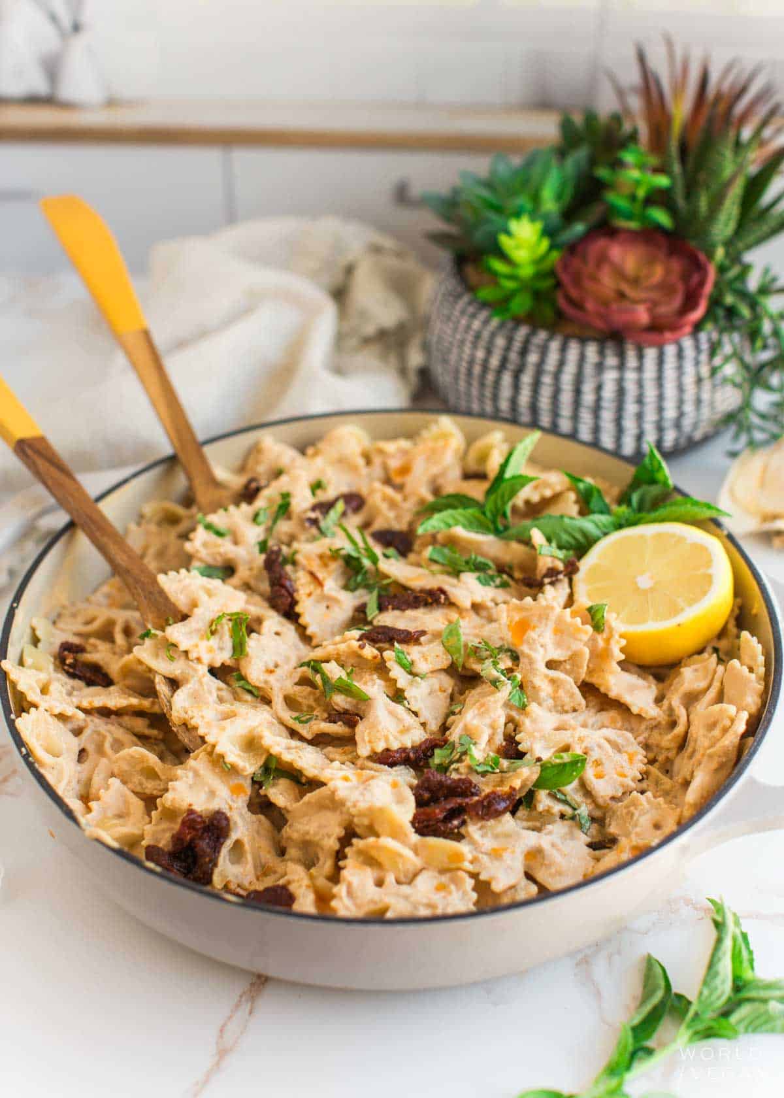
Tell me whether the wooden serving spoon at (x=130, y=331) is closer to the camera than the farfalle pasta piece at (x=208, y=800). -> no
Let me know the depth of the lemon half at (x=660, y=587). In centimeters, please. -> 62.0cm
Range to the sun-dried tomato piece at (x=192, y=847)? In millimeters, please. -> 543mm
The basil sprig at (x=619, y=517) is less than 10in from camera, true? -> no
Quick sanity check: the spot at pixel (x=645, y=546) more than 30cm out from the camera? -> yes
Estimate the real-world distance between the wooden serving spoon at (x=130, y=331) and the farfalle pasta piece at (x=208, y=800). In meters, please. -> 0.254m
